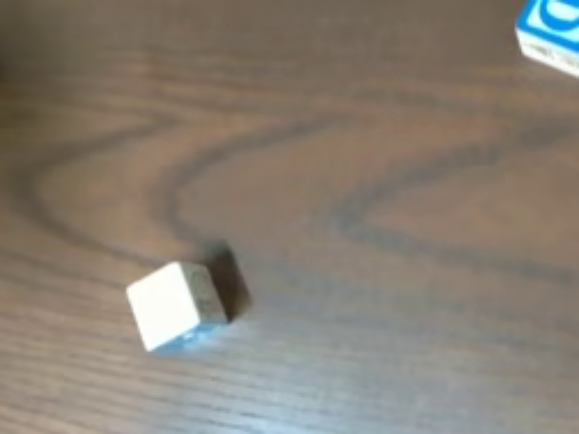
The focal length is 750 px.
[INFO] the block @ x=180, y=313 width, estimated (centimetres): 3.6
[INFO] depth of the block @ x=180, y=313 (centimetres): 32.4
